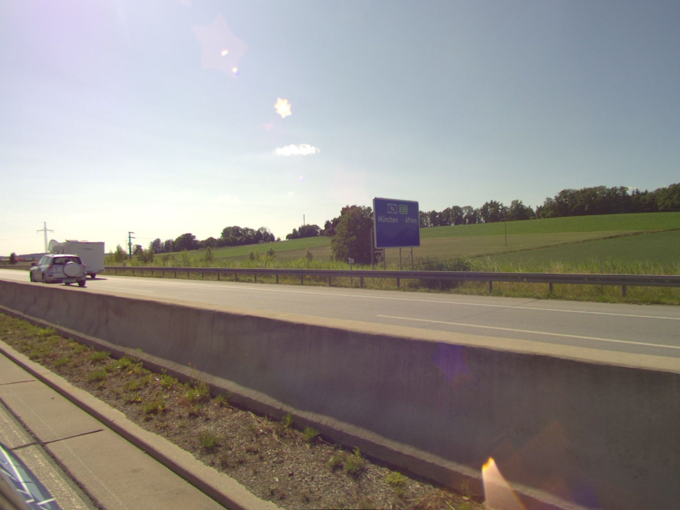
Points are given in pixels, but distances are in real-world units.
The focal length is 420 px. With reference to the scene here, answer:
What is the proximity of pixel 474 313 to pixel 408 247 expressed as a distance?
39.6 ft

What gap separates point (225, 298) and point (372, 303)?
17.7 ft

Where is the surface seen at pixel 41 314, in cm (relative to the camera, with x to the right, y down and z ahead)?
(-643, 125, 929)

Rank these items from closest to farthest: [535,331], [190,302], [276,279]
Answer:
[535,331] → [190,302] → [276,279]

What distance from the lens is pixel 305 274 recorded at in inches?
840

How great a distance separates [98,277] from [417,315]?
15263 mm

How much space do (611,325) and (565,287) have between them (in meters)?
7.19

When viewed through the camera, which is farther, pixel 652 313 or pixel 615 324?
pixel 652 313

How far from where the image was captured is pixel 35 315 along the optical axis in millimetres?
9588

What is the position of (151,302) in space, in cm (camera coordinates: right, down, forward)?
(-608, 148, 1382)

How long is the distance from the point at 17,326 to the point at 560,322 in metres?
11.4

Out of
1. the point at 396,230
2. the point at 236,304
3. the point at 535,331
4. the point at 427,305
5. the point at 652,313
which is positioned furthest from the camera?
the point at 396,230

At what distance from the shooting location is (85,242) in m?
29.7

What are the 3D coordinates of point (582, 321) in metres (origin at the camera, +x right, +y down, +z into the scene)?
(4.80, 1.29, 8.32)

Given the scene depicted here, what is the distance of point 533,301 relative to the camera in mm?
12440

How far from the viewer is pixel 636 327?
7.68 m

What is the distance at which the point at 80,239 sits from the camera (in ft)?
108

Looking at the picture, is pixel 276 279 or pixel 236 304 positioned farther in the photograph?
pixel 276 279

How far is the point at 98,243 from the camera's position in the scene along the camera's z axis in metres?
30.3

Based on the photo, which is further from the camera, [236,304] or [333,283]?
[333,283]

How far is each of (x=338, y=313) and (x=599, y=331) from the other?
5.40 meters

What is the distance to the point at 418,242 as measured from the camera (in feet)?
74.2

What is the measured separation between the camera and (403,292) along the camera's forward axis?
16492 mm
